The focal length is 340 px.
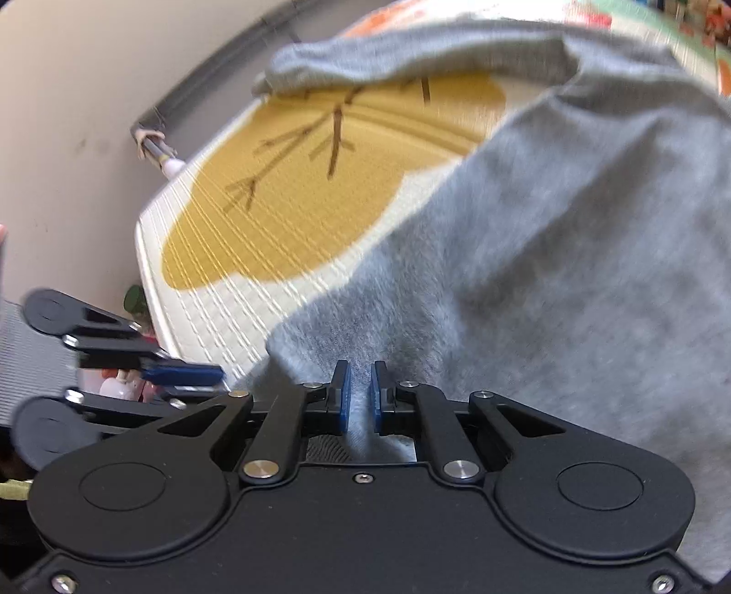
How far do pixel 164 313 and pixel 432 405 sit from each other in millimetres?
319

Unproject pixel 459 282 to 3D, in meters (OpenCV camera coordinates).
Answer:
(0.050, -0.007, 0.180)

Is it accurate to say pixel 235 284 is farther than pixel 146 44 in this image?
No

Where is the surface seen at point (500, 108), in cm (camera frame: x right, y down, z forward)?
(12.1, -16.9, 26.0)

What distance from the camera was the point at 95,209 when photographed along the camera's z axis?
1037 mm

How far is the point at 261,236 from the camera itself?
28.8 centimetres

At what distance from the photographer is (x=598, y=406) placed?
0.14m

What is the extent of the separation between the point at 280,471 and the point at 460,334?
0.14 m

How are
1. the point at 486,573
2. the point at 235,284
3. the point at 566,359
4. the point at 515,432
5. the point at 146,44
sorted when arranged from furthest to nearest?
the point at 146,44 > the point at 235,284 > the point at 566,359 > the point at 515,432 > the point at 486,573

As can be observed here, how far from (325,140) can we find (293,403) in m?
0.30

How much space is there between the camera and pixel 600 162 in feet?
0.56

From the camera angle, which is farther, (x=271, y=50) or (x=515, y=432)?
(x=271, y=50)

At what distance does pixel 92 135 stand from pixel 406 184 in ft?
4.36

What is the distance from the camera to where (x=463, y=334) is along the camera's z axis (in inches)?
6.88

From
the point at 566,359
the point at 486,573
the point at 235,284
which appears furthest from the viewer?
the point at 235,284

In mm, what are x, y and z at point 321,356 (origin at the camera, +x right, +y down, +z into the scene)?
(-21, 28, 155)

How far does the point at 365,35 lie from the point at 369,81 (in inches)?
7.50

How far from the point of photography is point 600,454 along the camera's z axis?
53mm

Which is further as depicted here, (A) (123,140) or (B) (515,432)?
(A) (123,140)

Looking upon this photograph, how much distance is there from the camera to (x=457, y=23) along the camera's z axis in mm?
359

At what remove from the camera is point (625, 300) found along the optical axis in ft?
0.50

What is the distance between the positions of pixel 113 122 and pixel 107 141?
0.08 m

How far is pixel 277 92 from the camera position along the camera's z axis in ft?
1.37
